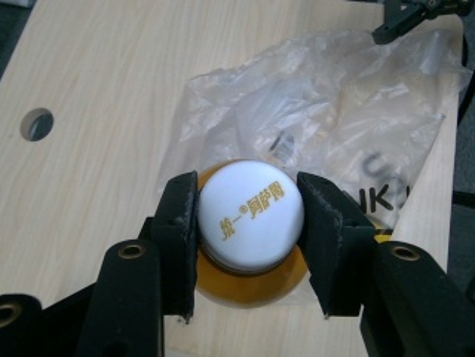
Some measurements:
1. What width must the gripper clear to close on the white cap? Give it in inches. Return JSON.
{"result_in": 1}
